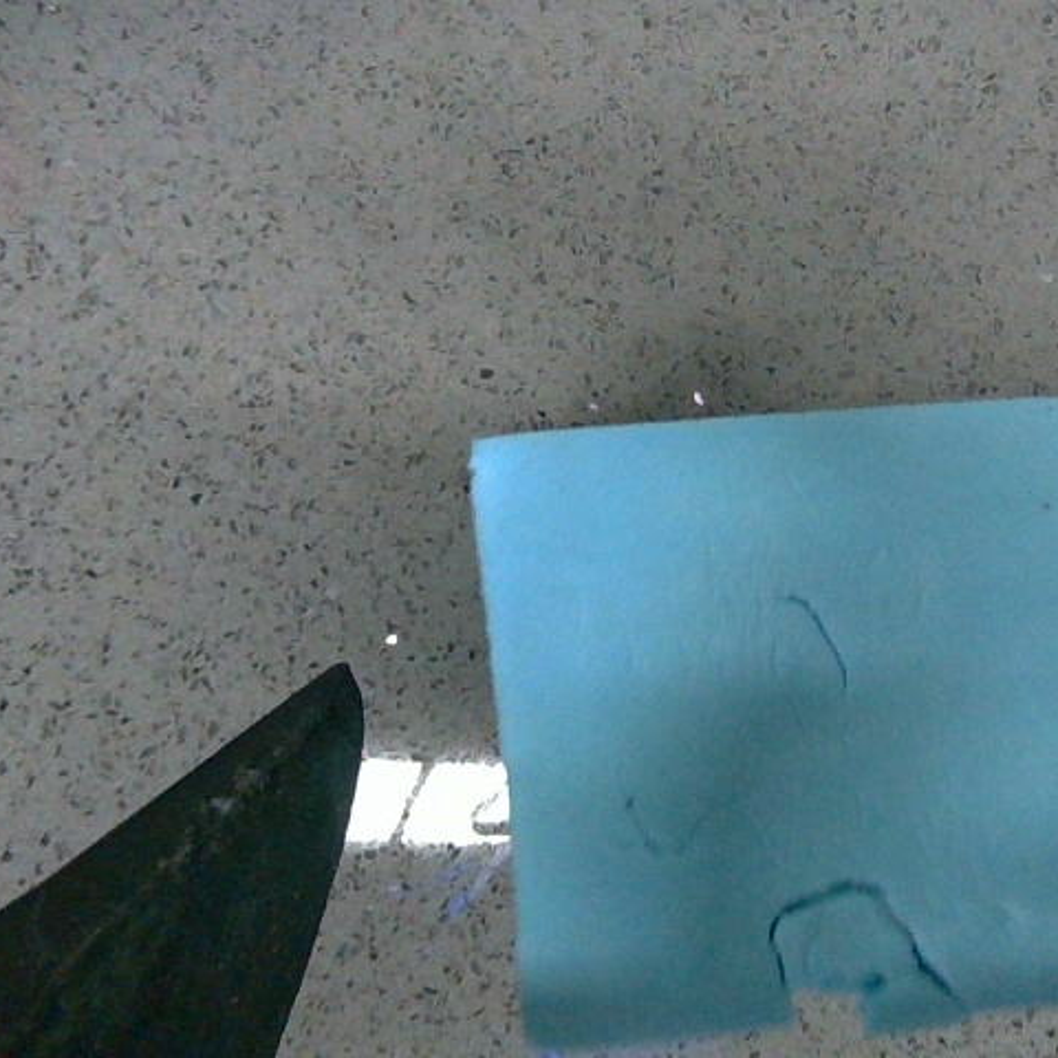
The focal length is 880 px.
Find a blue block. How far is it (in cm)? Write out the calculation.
Location: (799, 677)
Edge pixels: (775, 415), (816, 989)
Apparent span = sqrt((816 - 775)**2 + (989 - 415)**2) = 575 px
Actual span ~ 5.3 cm
Depth = focal length * actual span / apparent span = 880 * 5.3 / 575 = 8.1 cm
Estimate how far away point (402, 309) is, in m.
0.198
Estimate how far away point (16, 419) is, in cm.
18.9
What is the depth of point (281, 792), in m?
0.080
